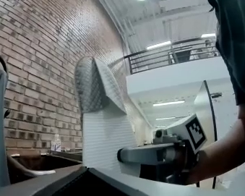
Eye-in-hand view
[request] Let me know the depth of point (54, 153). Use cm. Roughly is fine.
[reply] Approximately 59 centimetres.
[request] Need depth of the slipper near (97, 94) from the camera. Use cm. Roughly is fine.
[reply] Somewhere near 20 centimetres.
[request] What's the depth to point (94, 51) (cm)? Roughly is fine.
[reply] Its depth is about 183 centimetres.
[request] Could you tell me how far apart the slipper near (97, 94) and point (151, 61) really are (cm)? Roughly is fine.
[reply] Somewhere around 400 centimetres.
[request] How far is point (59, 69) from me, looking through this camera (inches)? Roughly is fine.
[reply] 37 inches.
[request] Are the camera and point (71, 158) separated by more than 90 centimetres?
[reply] No
